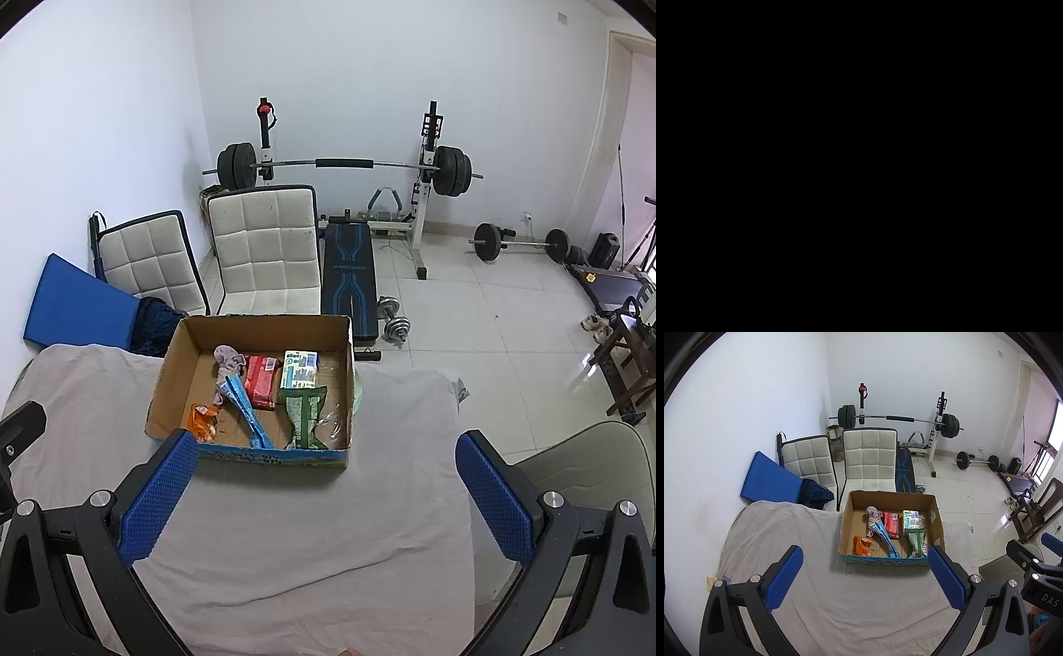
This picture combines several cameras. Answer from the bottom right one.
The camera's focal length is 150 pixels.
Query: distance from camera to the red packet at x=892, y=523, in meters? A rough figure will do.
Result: 0.55 m
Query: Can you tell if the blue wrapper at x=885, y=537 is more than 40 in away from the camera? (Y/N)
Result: N
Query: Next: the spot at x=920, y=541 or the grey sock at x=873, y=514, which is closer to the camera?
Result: The spot at x=920, y=541
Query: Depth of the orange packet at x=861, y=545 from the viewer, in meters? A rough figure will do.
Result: 0.49 m
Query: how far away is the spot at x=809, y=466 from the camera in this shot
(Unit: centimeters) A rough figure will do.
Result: 104 cm
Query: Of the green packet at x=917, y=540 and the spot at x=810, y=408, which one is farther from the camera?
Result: The spot at x=810, y=408
